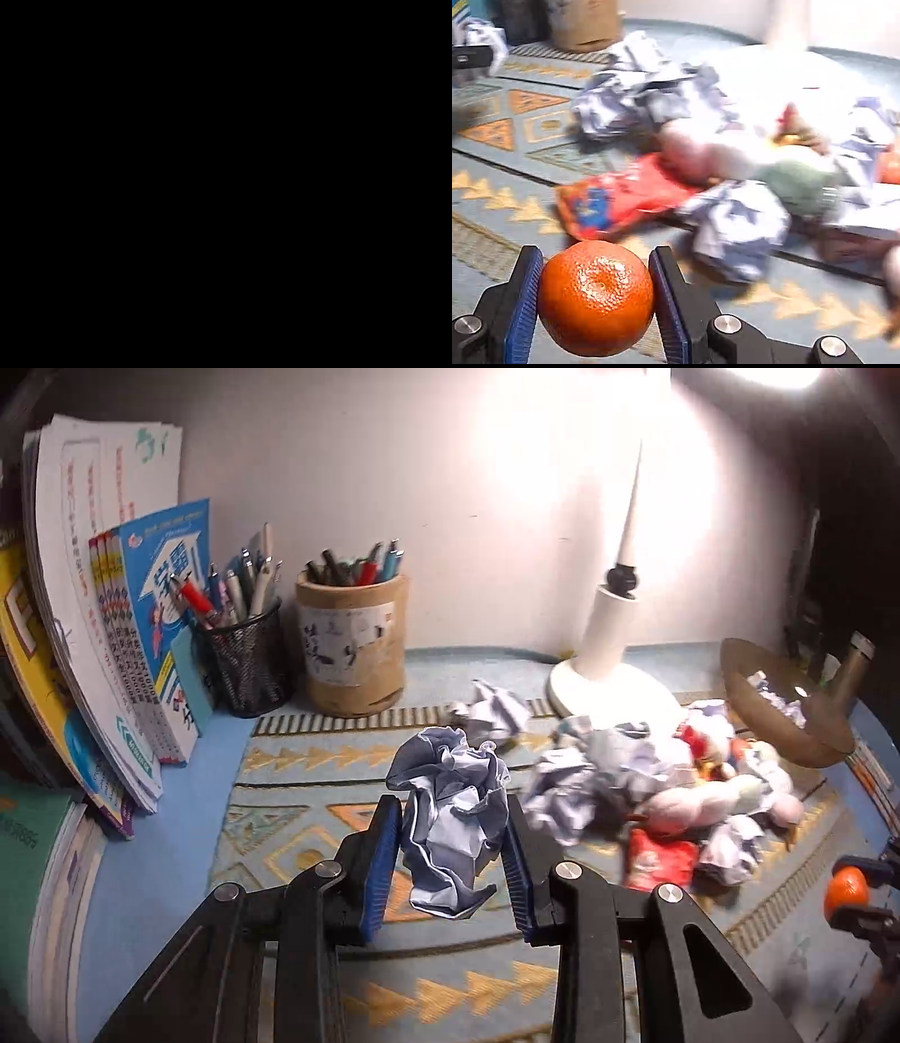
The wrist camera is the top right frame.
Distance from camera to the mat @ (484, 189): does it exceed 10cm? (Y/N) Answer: Y
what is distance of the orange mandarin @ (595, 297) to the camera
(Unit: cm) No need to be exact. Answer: Around 10cm
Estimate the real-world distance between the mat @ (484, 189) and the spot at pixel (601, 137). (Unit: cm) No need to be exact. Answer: Around 10cm
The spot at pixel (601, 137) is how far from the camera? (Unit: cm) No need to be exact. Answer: Around 28cm
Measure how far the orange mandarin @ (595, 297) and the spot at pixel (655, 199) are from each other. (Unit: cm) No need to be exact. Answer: Around 13cm
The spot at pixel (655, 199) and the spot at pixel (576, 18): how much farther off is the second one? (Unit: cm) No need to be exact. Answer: Around 16cm
